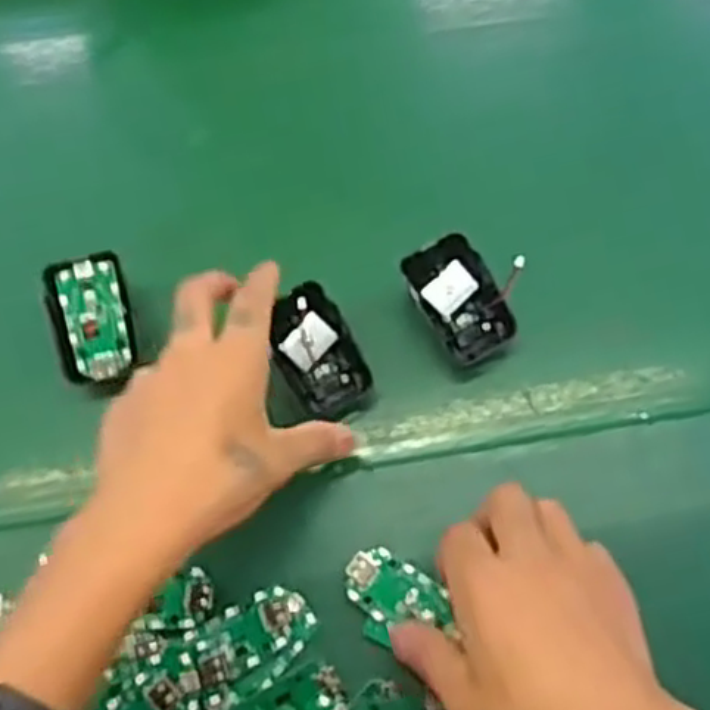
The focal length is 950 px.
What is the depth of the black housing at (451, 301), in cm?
53.4
